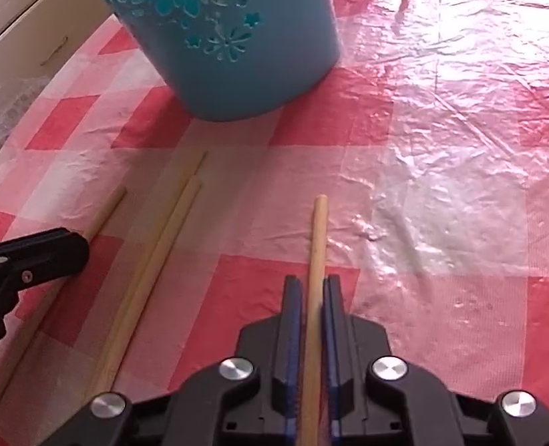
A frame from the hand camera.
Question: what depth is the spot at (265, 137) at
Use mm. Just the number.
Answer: 191

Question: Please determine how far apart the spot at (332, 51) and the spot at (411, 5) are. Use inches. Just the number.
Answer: 2.8

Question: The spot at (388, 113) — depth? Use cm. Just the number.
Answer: 17.2

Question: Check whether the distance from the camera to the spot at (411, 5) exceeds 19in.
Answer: No

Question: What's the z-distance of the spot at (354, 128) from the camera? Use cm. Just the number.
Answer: 17.4

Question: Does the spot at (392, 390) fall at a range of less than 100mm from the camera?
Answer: Yes

